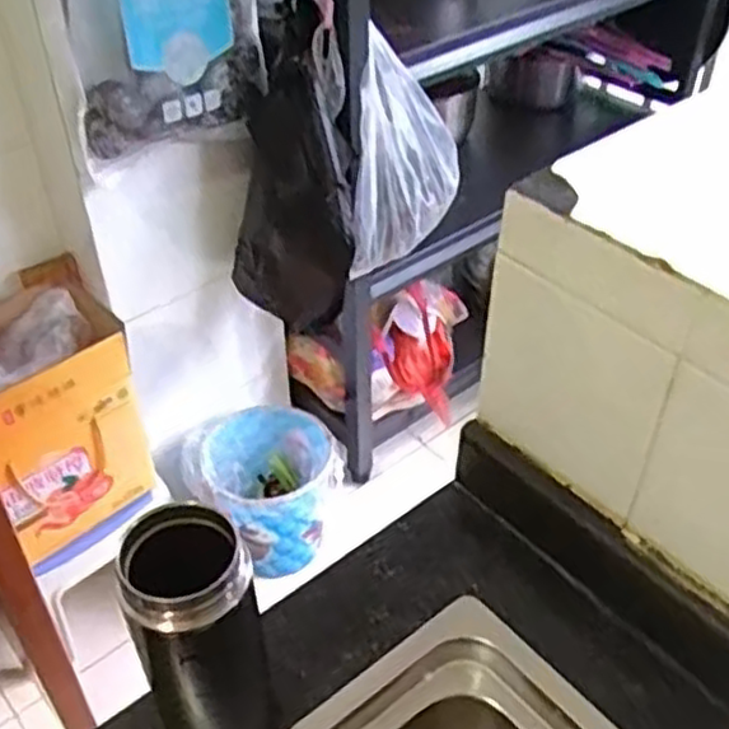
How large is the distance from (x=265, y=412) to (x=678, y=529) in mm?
1023

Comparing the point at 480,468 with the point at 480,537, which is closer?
the point at 480,537

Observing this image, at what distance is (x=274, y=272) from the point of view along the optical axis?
130.5 centimetres

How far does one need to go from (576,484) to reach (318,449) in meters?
0.962

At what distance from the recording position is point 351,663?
56.3 cm

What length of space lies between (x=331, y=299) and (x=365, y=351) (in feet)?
0.801

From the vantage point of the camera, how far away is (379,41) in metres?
1.173

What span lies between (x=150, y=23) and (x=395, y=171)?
14.55 inches

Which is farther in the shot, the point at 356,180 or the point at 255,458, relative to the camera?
the point at 255,458

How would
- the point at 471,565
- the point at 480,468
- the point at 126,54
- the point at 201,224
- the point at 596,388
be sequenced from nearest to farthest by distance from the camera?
the point at 596,388, the point at 471,565, the point at 480,468, the point at 126,54, the point at 201,224

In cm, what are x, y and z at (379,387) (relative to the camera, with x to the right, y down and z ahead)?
(2.9, 4.3, 161.2)

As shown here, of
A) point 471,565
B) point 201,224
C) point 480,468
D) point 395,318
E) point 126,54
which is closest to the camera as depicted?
point 471,565

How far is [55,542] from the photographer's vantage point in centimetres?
129.0

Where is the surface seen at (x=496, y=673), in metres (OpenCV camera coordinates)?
(0.089, 0.207, 0.568)

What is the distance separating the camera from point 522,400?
24.17 inches

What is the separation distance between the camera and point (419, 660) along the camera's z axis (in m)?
0.571

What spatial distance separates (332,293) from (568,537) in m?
0.577

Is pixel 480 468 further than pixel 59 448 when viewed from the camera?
No

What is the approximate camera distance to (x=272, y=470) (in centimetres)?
156.1

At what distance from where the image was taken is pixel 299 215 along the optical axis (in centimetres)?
126.9

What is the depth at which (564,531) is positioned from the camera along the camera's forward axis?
0.798 m

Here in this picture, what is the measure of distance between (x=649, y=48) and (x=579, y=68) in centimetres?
15.4

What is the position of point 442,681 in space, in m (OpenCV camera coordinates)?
(0.052, 0.213, 0.570)
